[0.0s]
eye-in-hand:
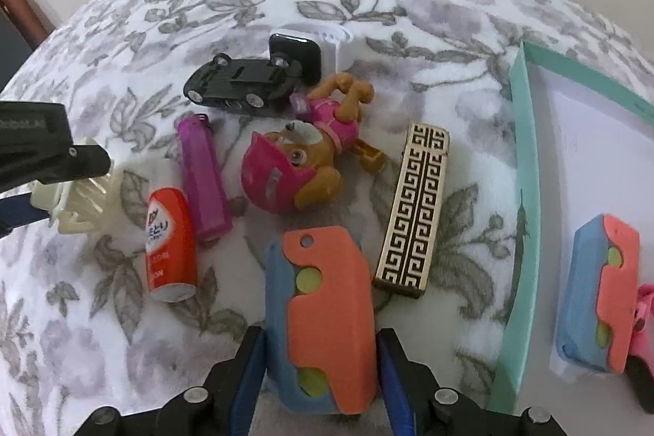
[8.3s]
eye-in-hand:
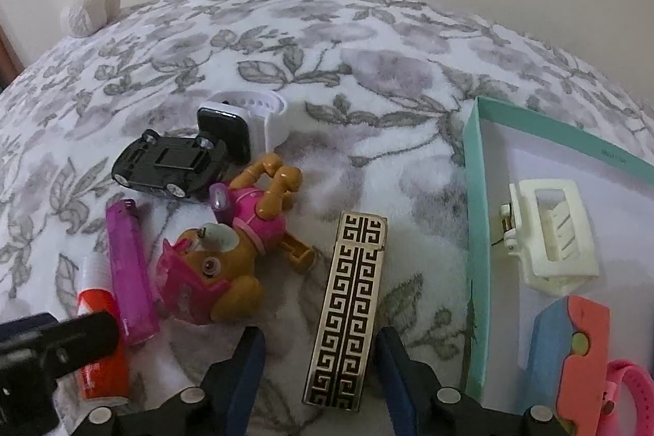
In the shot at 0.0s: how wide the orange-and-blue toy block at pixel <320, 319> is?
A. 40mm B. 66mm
A
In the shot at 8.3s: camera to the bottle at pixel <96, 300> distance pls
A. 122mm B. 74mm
A
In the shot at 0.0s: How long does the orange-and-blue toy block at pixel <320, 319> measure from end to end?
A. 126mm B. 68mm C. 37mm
B
